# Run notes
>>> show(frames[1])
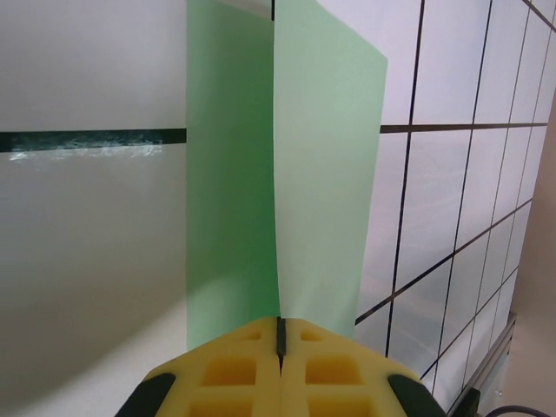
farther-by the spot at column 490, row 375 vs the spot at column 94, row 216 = 405mm
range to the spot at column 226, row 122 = 103mm
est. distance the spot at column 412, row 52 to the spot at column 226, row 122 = 118mm
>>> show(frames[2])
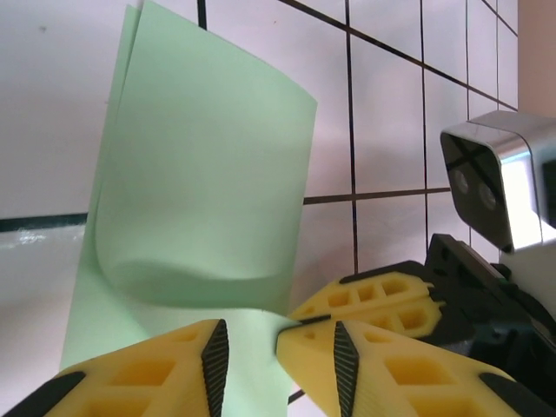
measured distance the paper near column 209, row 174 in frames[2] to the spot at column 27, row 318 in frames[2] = 77mm
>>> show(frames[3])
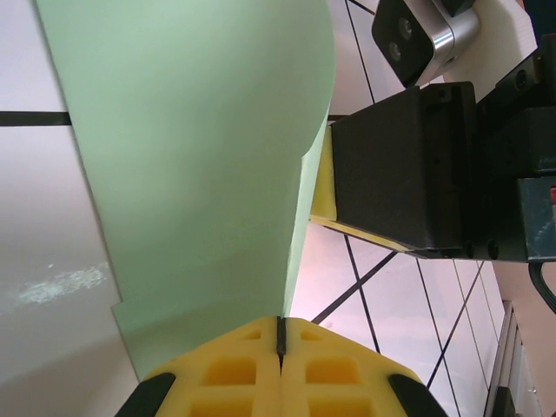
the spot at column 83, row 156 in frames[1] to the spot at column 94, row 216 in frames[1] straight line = 14mm
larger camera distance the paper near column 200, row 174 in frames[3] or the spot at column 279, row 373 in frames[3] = The paper near column 200, row 174 in frames[3]
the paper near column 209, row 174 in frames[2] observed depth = 140mm
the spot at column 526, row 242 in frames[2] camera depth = 109mm
